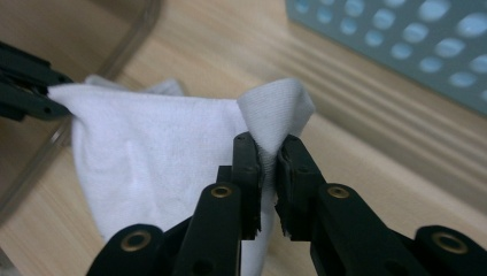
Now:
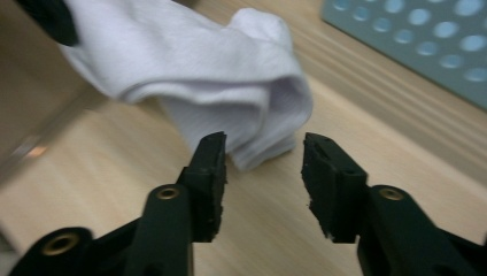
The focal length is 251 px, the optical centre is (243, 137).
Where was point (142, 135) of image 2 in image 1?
hidden
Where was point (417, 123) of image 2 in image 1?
[396, 135]
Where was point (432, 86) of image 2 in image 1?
[416, 88]
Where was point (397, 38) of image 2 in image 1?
[368, 39]
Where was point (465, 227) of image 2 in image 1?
hidden
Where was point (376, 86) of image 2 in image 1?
[350, 94]
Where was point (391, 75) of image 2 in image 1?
[368, 79]
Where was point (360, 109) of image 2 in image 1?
[331, 123]
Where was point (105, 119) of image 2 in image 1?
hidden
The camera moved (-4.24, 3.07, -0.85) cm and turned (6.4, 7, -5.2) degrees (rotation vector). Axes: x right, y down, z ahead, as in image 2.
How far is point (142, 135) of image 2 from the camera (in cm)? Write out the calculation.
Same point in image 1: hidden, so can't triangulate
Depth ≈ 16.3 cm
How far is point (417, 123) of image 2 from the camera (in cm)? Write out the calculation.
Same point in image 1: (396, 135)
Lens distortion: small
With the camera's turn undone = (396, 135) rotated by (-6.4, -7, 5.2) degrees = (356, 174)
Shift in x = 356 − 417 = -61 px
Pixels from centre = 356 − 243 = 113 px
Depth = (focal length × move right − pixels from centre × move ahead) ÷ shift = (251 × (-4.24) − 113 × (-0.85)) ÷ (-61) = (-1064.24 − (-96.05)) ÷ (-61) = -968.19 ÷ (-61) = 15.9 cm
